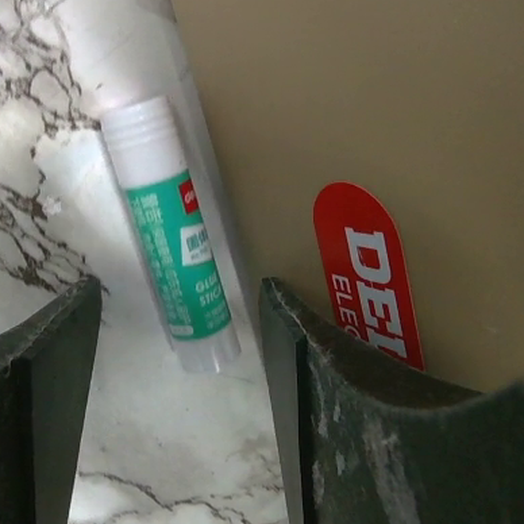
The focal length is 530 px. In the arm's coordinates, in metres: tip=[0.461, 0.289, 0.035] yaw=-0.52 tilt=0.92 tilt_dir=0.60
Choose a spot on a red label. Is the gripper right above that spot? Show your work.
Red label: at (369, 273)
Spot straight below the gripper: (176, 290)
Error right in the picture ≈ 0.019 m
Error up in the picture ≈ 0.011 m
Picture right, in the arm's axes = (cos(yaw), sin(yaw)) = (cos(-0.52), sin(-0.52)) = (0.868, -0.497)
Picture up, in the arm's axes = (-sin(yaw), cos(yaw)) = (0.497, 0.868)
Move = error right × picture right + error up × picture up = 0.019 × (0.868, -0.497) + 0.011 × (0.497, 0.868) = (0.022, 0.000) m
Goal = tip + move = (0.461, 0.289) + (0.022, 0.000) = (0.483, 0.289) m
Distance to move = √(0.022² + 0.000²) = 0.022 m
Lined up (within 0.02 m)? 0.022 ≥ 0.02, so no
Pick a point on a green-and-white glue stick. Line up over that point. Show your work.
Green-and-white glue stick: at (168, 224)
Spot straight below the gripper: (176, 290)
Error right in the picture ≈ -0.003 m
Error up in the picture ≈ 0.019 m
Picture right, in the arm's axes = (cos(yaw), sin(yaw)) = (cos(-0.52), sin(-0.52)) = (0.868, -0.497)
Picture up, in the arm's axes = (-sin(yaw), cos(yaw)) = (0.497, 0.868)
Move = error right × picture right + error up × picture up = -0.003 × (0.868, -0.497) + 0.019 × (0.497, 0.868) = (0.007, 0.018) m
Goal = tip + move = (0.461, 0.289) + (0.007, 0.018) = (0.468, 0.307) m
Distance to move = √(0.007² + 0.018²) = 0.019 m
Lined up before moving (within 0.02 m)? 0.019 < 0.02, so yes
